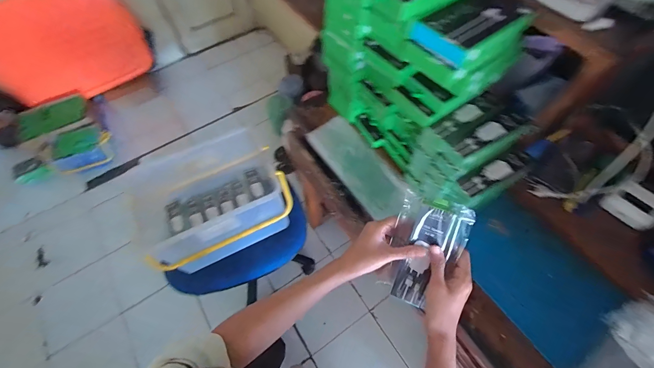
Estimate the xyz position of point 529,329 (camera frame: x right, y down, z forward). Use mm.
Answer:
(369, 265, 517)

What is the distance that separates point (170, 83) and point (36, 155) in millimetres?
724

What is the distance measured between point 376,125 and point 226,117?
3.977ft

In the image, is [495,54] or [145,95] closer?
[495,54]

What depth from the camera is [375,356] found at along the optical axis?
1125 millimetres

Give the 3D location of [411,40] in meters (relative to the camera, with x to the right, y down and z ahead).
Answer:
(0.125, -0.212, 0.417)

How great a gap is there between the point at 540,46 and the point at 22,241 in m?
2.030

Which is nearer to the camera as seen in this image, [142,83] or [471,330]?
[471,330]

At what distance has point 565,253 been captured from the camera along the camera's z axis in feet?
1.827

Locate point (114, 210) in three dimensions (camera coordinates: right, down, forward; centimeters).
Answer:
(-96.7, 12.2, 128.7)

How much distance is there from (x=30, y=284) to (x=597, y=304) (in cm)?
183.3

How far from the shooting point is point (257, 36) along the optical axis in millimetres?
1884

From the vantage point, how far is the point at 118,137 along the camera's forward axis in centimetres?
149.5

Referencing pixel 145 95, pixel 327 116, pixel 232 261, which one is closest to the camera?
pixel 327 116

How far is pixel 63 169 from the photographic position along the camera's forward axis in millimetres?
1330

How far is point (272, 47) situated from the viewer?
6.185 ft

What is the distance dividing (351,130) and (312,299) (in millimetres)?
406

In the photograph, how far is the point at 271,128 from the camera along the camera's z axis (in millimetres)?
1635

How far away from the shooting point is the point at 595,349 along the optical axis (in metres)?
0.474

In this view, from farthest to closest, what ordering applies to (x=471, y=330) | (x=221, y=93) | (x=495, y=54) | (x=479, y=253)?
(x=221, y=93)
(x=479, y=253)
(x=471, y=330)
(x=495, y=54)

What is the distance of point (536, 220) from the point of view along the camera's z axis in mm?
607

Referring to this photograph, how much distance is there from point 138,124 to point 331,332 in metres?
1.461
